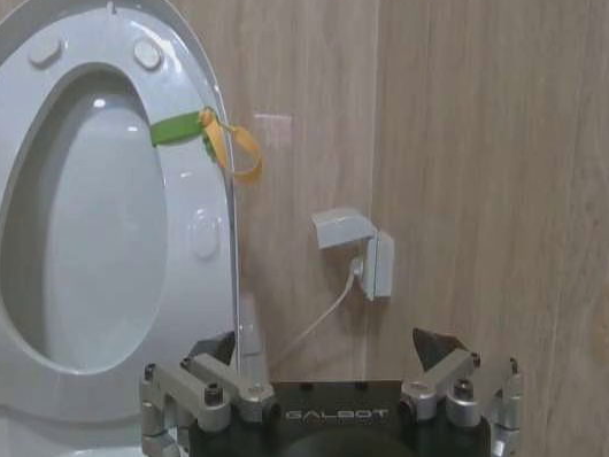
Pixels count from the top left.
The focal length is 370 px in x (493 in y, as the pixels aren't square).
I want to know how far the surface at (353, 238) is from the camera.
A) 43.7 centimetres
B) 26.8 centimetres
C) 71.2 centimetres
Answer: C
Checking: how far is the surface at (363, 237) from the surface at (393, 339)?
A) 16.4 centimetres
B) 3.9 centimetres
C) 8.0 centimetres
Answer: A
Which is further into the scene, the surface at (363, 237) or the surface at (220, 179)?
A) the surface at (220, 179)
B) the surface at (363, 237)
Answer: B
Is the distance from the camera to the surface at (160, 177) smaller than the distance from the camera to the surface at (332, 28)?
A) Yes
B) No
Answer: A
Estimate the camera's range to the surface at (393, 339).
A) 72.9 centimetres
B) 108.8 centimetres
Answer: A
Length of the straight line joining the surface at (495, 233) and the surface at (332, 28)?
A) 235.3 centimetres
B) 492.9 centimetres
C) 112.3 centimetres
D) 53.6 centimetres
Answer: D
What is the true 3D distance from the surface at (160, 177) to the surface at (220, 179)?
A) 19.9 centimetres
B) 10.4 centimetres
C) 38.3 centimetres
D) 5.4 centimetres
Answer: B
